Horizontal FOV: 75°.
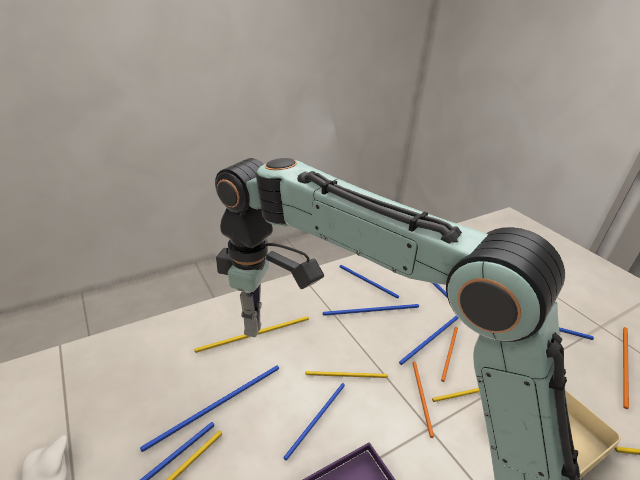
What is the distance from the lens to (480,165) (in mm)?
2381

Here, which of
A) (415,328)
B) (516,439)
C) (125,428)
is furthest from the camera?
(415,328)

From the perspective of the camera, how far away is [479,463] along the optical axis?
764 mm

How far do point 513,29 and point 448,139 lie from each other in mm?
677

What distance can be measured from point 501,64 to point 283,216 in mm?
2152

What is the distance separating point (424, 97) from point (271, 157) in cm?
106.0

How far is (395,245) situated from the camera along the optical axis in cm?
32.8

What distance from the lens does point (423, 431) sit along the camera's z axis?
81.0 centimetres

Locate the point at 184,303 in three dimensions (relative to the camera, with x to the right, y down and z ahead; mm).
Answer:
(-706, 331, 2175)

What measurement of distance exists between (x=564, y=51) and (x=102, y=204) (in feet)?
7.343

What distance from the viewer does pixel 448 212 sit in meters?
2.684

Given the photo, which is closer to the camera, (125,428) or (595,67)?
(125,428)

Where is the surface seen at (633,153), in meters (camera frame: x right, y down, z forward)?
(1.284, -0.354, 1.710)

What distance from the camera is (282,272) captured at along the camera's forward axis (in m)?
2.438

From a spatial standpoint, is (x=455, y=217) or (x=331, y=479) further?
(x=455, y=217)

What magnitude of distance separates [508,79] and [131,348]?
6.859ft

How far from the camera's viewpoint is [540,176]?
2.083 m

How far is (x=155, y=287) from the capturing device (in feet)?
7.427

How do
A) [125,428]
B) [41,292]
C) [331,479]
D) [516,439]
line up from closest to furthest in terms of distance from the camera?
[516,439]
[331,479]
[125,428]
[41,292]

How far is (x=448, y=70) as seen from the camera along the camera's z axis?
2.417 m

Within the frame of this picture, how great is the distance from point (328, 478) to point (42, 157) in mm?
1780

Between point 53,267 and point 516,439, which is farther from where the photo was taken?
point 53,267

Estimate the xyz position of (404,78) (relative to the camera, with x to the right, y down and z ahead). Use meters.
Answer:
(0.517, -0.987, 2.553)
